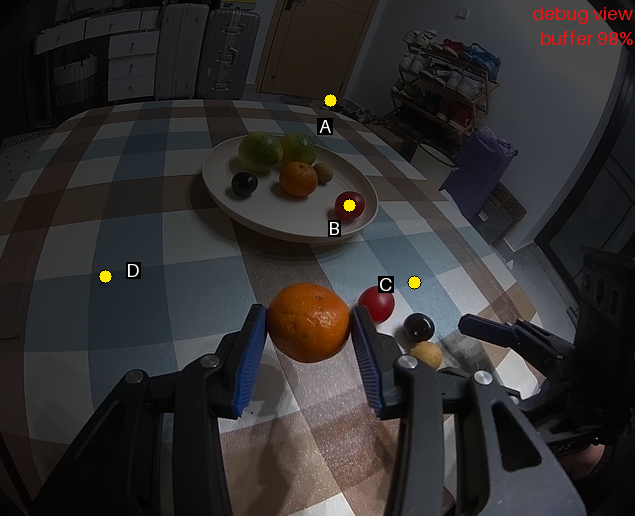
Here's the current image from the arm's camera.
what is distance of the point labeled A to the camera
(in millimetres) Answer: 2080 millimetres
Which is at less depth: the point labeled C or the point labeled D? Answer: the point labeled D
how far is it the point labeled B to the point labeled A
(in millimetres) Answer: 2262 millimetres
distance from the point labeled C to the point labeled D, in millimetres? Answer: 315 millimetres
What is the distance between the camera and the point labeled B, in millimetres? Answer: 293 millimetres
